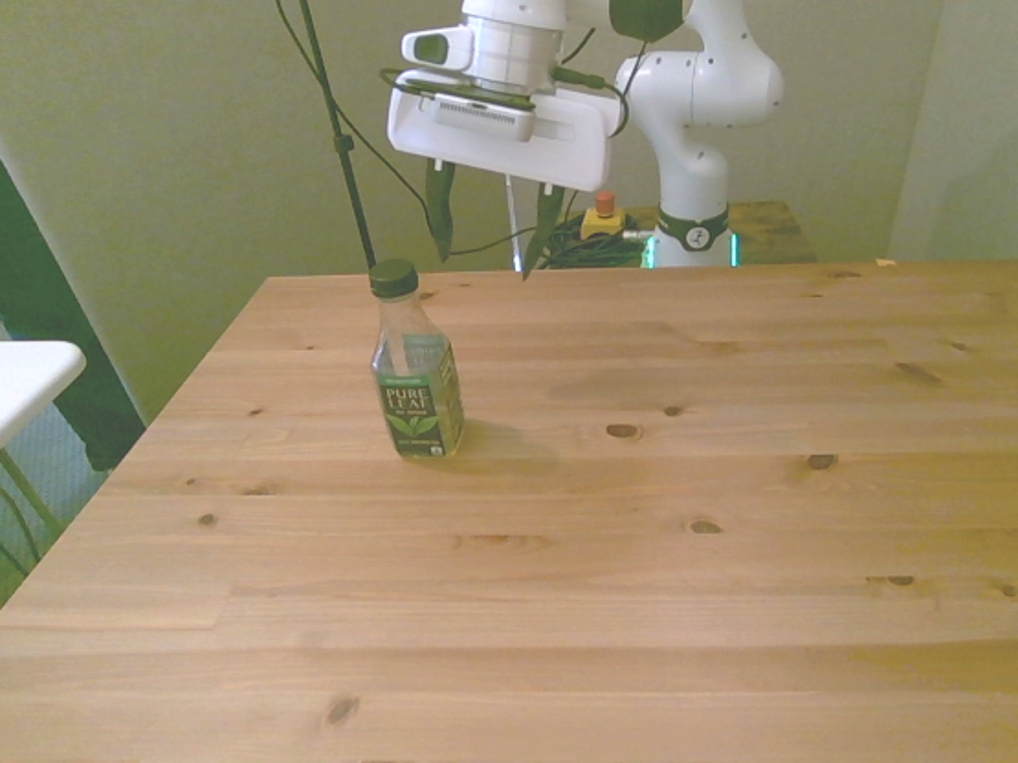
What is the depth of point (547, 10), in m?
0.58
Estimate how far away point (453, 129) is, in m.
0.64
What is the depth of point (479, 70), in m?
0.59
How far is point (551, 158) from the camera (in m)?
0.63
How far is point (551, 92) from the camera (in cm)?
61.2
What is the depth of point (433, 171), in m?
0.67
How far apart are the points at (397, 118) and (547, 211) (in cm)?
15.6
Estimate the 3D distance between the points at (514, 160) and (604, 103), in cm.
9.2
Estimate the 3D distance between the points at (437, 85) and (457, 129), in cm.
4.0
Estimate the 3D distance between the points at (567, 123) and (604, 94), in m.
0.04
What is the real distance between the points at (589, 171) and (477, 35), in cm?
14.1
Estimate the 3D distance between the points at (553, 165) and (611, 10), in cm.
14.3
